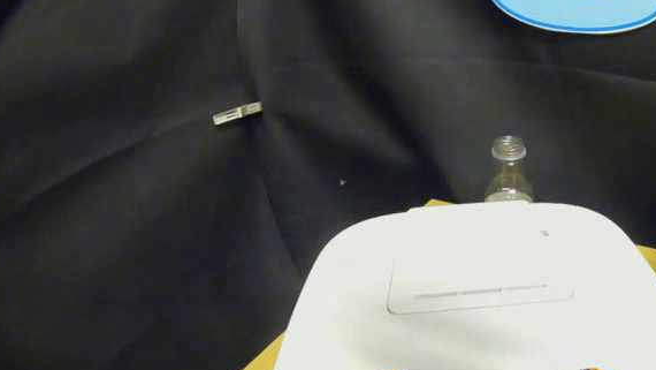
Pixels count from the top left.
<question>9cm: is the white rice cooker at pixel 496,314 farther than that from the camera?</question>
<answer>Yes.</answer>
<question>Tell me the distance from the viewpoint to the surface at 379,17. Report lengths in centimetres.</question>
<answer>57.0</answer>
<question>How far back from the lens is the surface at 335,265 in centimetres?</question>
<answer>24.6</answer>
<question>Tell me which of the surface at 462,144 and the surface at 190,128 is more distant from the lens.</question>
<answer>surface at 190,128</answer>
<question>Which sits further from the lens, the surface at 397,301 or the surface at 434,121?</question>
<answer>surface at 434,121</answer>
